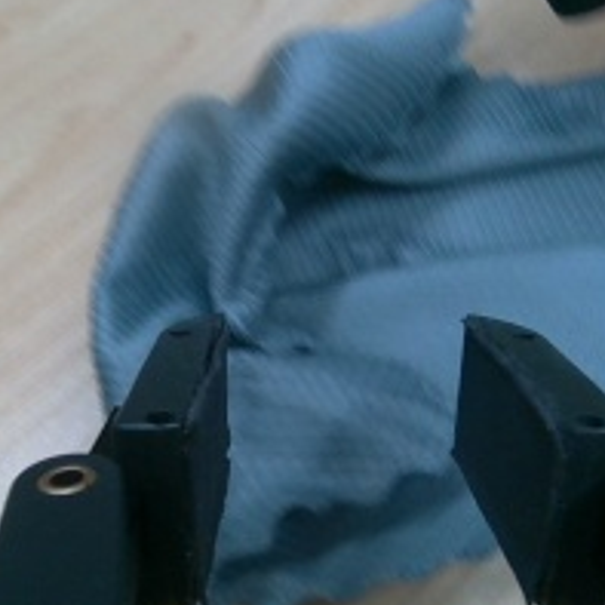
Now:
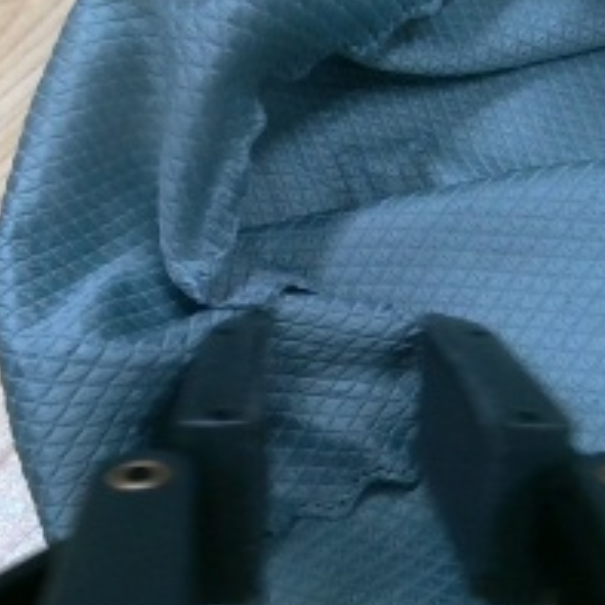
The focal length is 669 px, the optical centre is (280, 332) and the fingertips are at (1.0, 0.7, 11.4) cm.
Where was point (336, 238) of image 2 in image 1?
[330, 299]
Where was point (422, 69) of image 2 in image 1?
[392, 178]
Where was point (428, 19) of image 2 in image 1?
[396, 147]
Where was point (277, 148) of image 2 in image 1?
[285, 236]
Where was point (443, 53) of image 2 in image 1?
[407, 168]
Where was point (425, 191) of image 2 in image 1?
[395, 267]
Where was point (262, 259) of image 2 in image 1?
[276, 315]
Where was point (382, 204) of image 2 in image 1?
[365, 275]
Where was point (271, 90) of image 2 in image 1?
[284, 188]
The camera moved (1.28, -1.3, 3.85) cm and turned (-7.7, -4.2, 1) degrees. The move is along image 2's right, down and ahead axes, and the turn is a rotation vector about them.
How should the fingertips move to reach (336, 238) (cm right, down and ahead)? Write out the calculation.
Same point in image 1: (330, 299)
Lens distortion: small
Without the rotation = (330, 299) rotated by (7.7, 4.2, -1) degrees = (380, 206)
Shift in x = 380 - 336 = 44 px
Pixels from centre = 380 - 280 = 100 px
Depth = (focal length · move right - pixels from centre · move ahead) / shift = (669 · 1.28 - 100 · 3.85) / 44 = (856.32 - 385) / 44 = 471.32 / 44 = 10.7 cm
Right of the camera = (x - centre x) · depth / focal length = (336 - 280) · 10.7 / 669 = 0.9 cm
Down from the camera = (y - centre y) · depth / focal length = (238 - 332) · 10.7 / 669 = -1.5 cm
Offset = (right, down, depth) - fingertips = (0.9, -1.5, 10.7) - (1.0, 0.7, 11.4) = (-0.1, -2.2, -0.7) cm
Between the fingers? no
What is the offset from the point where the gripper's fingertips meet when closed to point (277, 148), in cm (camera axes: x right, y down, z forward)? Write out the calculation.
Same point in image 1: (285, 236)
Lens distortion: small
Without the rotation = (285, 236) rotated by (7.7, 4.2, -1) degrees = (333, 141)
Shift in x = 333 - 277 = 56 px
Pixels from centre = 333 - 280 = 53 px
Depth = (focal length · move right - pixels from centre · move ahead) / shift = (669 · 1.28 - 53 · 3.85) / 56 = (856.32 - 204.05) / 56 = 652.27 / 56 = 11.6 cm
Right of the camera = (x - centre x) · depth / focal length = (277 - 280) · 11.6 / 669 = -0.1 cm
Down from the camera = (y - centre y) · depth / focal length = (148 - 332) · 11.6 / 669 = -3.2 cm
Offset = (right, down, depth) - fingertips = (-0.1, -3.2, 11.6) - (1.0, 0.7, 11.4) = (-1.1, -3.9, 0.2) cm
Between the fingers? no
